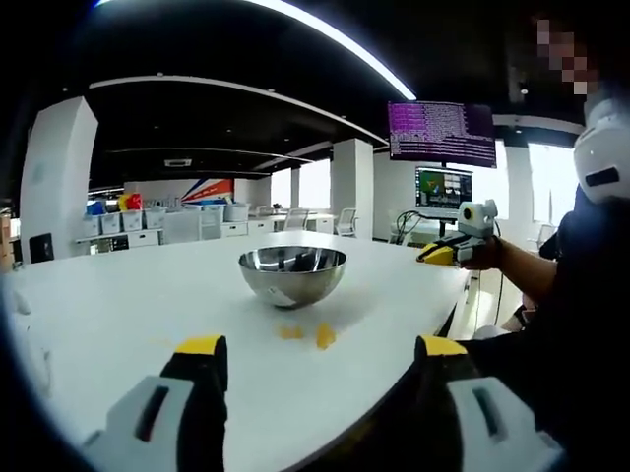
The spot at pixel (223, 240) and the spot at pixel (178, 199): which of them is farther from the lens?
Answer:
The spot at pixel (178, 199)
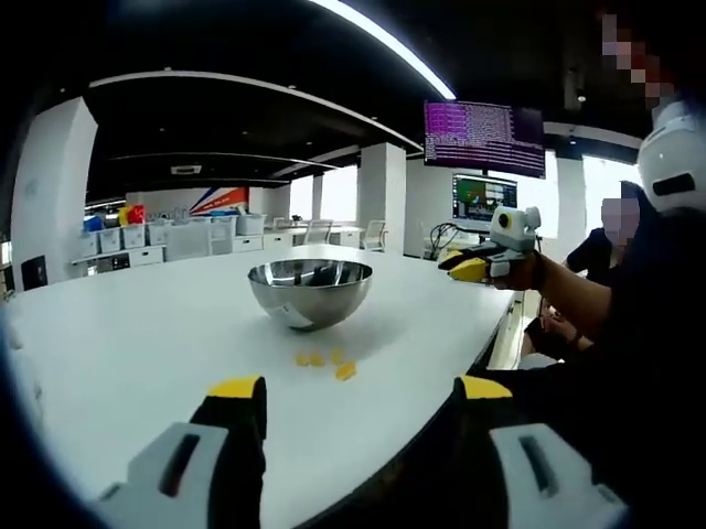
The hanging screen at (483, 137) and the spot at pixel (313, 423): which of them is farther from the lens?
Answer:
The hanging screen at (483, 137)
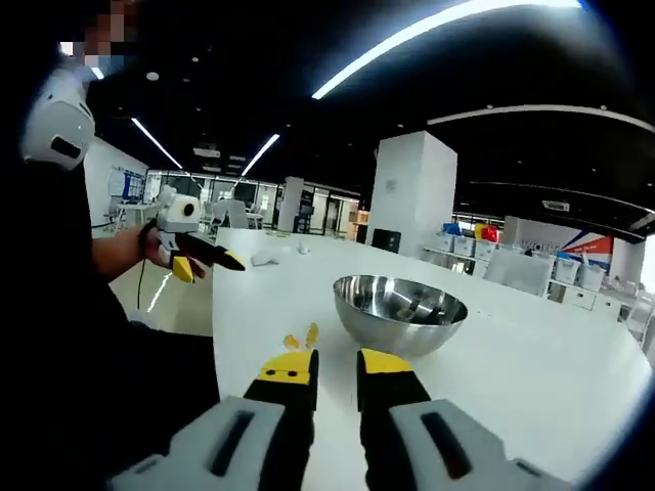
The spot at pixel (468, 253) and the white square pillar at (409, 189): which of them is farther from the lens?
Answer:
The white square pillar at (409, 189)
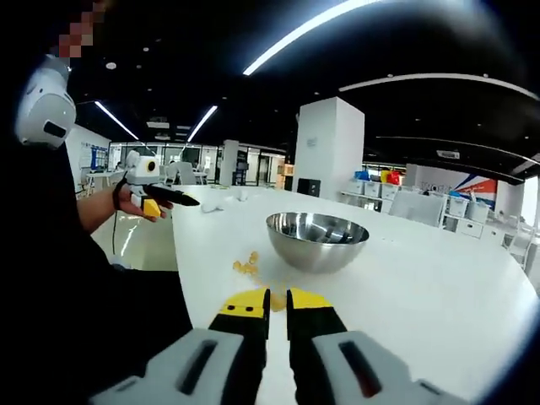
The spot at pixel (289, 195) and the spot at pixel (332, 148): which of them is farther from the lens?
Answer:
The spot at pixel (332, 148)
